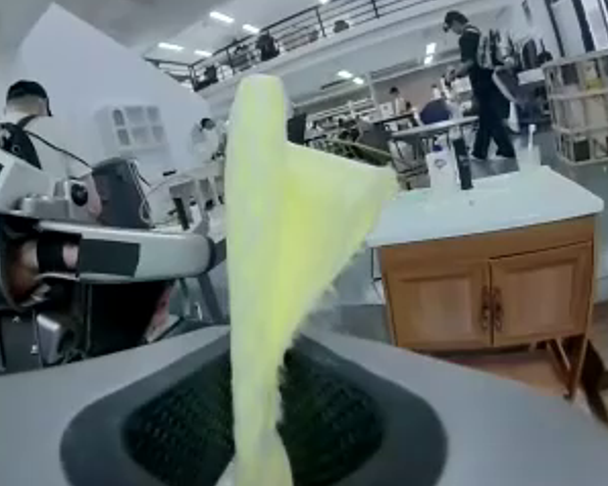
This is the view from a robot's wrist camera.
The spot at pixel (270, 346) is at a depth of 0.10 m.
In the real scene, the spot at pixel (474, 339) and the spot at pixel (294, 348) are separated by 0.95 m, point to point.
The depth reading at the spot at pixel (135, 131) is 3.72 m.
